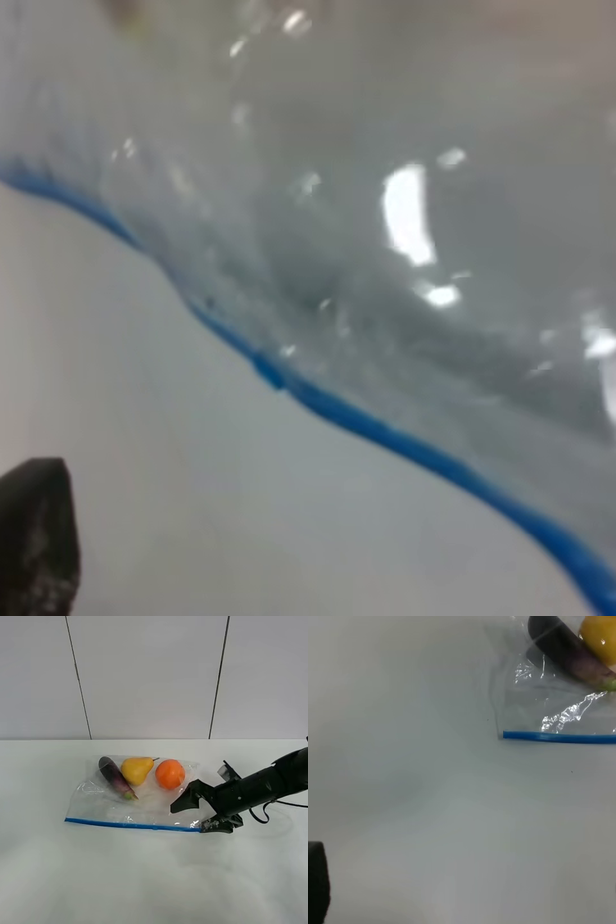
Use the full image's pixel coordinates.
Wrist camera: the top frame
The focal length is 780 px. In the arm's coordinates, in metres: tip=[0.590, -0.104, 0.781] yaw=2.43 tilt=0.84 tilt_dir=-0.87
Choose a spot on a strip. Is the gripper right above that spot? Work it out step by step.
Strip: pixel (326, 404)
Going straight down, the gripper lands at: (590, 397)
Gap right in the image ≈ -0.082 m
Gap up in the image ≈ -0.029 m
Image right, in the arm's axes = (cos(yaw), sin(yaw)) = (cos(2.43), sin(2.43)) = (-0.757, 0.653)
Image up, in the arm's axes = (-sin(yaw), cos(yaw)) = (-0.653, -0.757)
Move = gap right × image right + gap up × image up = -0.082 × (-0.757, 0.653) + (-0.029) × (-0.653, -0.757) = (0.081, -0.032) m
Target = tip + move = (0.590, -0.104) + (0.081, -0.032) = (0.671, -0.136) m
Length of the move = √(0.081² + (-0.032)²) = 0.087 m
Lined up (within 0.02 m)? 0.087 ≥ 0.02, so no
